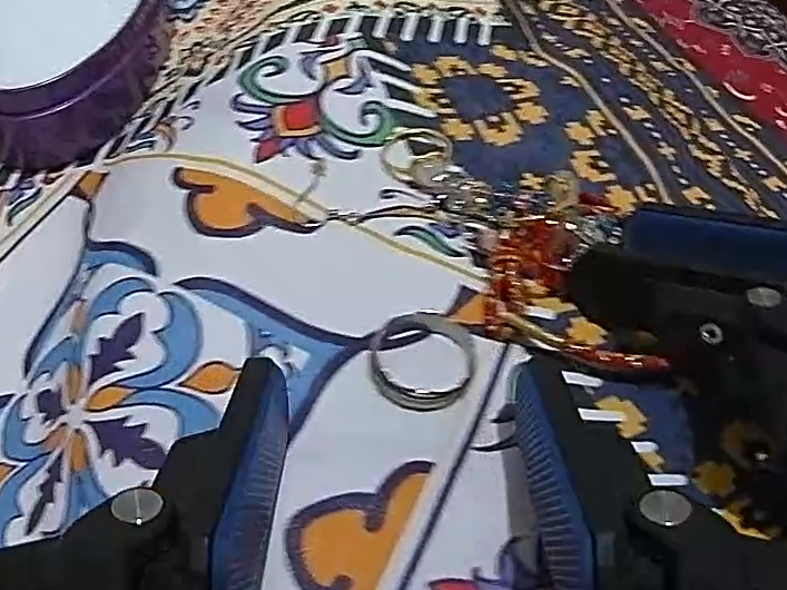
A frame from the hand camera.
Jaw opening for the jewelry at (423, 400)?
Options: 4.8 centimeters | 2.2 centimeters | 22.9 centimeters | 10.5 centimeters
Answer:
2.2 centimeters
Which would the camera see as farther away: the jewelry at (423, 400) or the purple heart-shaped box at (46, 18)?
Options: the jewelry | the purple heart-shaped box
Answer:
the purple heart-shaped box
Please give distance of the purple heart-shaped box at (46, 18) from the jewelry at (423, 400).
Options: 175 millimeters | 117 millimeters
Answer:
175 millimeters
